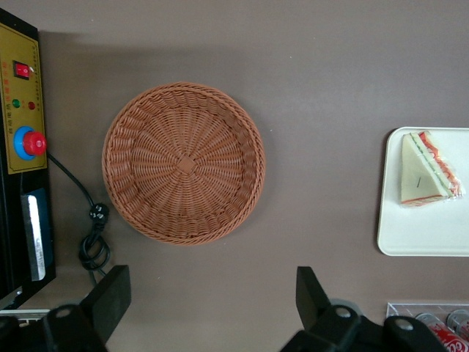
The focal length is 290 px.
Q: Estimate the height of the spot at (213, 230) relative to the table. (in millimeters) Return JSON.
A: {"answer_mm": 44}
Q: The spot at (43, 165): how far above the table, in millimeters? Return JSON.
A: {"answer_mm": 28}
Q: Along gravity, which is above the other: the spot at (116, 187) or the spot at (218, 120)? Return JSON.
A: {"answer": "spot at (116, 187)"}
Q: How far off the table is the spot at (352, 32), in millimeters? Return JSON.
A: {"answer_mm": 0}
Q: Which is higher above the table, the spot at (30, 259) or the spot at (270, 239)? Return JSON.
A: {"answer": "spot at (30, 259)"}
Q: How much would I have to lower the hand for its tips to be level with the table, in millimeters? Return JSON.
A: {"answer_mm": 408}
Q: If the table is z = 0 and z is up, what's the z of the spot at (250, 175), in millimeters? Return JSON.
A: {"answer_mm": 34}
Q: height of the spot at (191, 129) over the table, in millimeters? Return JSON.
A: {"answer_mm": 15}
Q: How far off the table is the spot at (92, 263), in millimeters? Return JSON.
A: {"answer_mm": 19}
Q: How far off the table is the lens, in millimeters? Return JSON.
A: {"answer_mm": 562}
